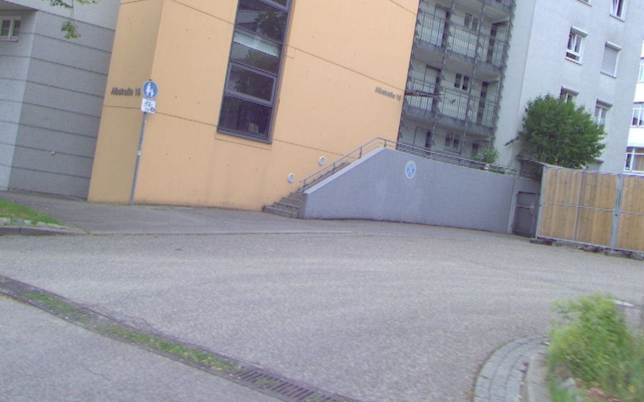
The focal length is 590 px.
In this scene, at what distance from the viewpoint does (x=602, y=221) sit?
16.5 m

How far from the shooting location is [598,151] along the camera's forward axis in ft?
80.6

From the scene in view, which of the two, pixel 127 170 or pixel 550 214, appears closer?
pixel 127 170

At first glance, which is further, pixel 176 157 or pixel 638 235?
pixel 638 235

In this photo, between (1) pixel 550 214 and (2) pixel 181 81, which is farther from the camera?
(1) pixel 550 214

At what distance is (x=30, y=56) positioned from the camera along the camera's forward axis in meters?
16.0

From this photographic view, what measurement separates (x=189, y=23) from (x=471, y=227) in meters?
11.8

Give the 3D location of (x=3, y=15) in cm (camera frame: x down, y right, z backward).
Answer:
(-516, -924, -1677)

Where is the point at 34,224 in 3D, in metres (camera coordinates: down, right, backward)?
(0.32, -4.15, -8.49)

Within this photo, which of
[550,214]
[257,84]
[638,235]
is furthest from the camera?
[257,84]

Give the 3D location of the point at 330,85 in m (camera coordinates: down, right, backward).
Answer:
(-3.51, 0.27, -18.61)

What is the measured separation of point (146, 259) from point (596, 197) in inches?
525

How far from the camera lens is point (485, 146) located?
1095 inches

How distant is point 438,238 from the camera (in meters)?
15.4

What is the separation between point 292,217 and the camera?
16507mm

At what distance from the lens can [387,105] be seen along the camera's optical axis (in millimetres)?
20809

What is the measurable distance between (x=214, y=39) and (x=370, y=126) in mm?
6909

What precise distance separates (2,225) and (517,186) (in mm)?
17458

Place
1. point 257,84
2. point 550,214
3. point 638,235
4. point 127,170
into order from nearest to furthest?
point 127,170
point 638,235
point 550,214
point 257,84

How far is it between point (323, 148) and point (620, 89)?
724 inches

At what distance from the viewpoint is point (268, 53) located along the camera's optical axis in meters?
17.0

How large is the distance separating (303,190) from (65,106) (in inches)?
286

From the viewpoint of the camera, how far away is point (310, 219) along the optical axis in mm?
16229
